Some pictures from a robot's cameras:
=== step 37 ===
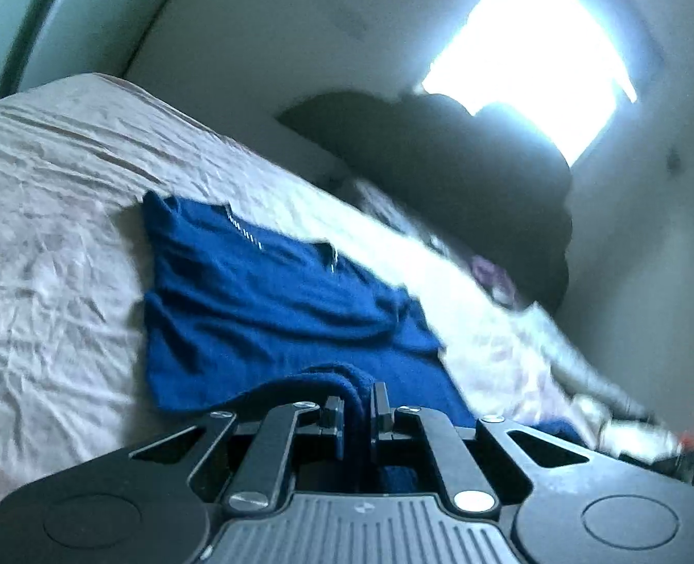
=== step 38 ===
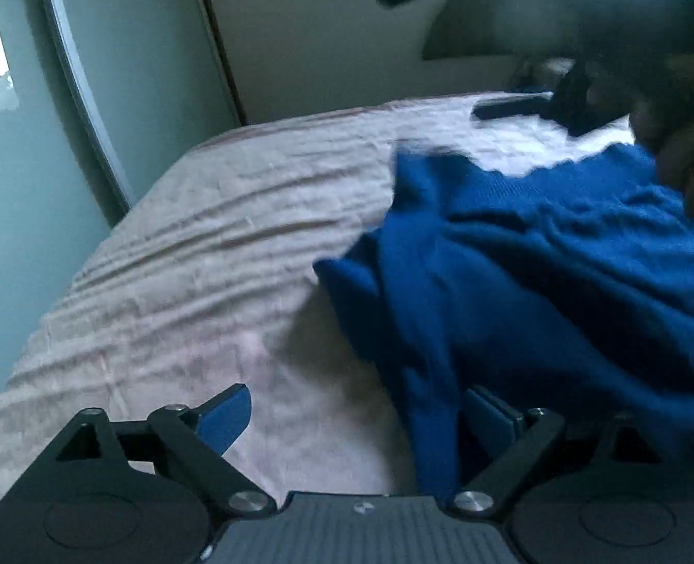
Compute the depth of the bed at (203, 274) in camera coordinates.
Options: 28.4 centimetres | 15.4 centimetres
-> 28.4 centimetres
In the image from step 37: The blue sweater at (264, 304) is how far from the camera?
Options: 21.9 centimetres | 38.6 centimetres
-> 38.6 centimetres
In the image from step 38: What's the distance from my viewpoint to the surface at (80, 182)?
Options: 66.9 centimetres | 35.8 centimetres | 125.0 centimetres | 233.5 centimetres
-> 66.9 centimetres
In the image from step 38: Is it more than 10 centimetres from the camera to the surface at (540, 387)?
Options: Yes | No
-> Yes
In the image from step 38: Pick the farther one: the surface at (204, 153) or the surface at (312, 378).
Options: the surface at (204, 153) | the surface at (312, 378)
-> the surface at (204, 153)
